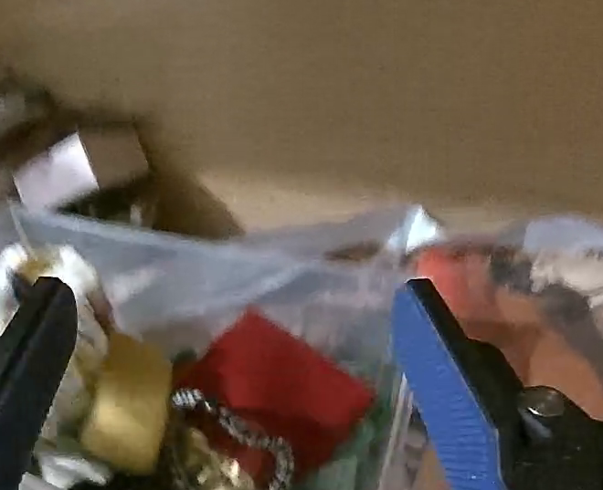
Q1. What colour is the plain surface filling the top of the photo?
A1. Tan or brown

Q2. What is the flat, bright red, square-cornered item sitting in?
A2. A clear plastic bin

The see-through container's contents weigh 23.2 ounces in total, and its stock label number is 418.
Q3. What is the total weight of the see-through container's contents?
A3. 23.2 ounces

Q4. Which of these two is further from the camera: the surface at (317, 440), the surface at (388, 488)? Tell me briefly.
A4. My answer is the surface at (317, 440).

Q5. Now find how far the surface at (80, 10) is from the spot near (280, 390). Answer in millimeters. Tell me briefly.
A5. Close to 290 millimetres.

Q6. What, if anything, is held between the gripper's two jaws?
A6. Nothing

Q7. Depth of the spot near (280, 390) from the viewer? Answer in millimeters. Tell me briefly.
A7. Maybe 252 millimetres.

